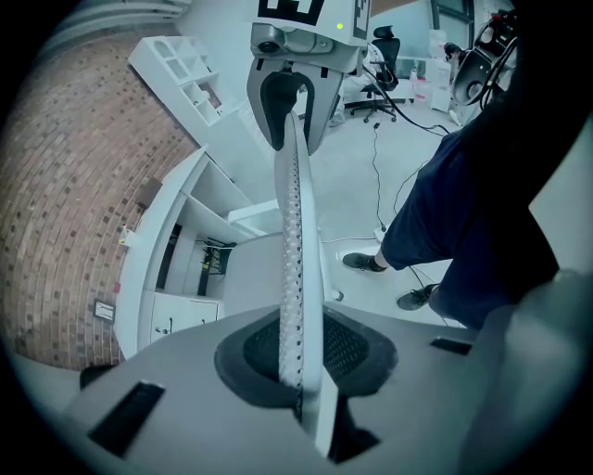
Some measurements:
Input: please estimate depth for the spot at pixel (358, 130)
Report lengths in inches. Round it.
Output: roughly 55 in
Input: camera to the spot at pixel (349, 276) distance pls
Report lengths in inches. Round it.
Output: roughly 32 in
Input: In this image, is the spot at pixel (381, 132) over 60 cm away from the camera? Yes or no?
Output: yes
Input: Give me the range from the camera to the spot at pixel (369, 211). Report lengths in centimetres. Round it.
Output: roughly 93 cm
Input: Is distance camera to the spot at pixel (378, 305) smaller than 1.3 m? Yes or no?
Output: yes
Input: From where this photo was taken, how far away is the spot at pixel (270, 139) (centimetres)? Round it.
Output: roughly 15 cm
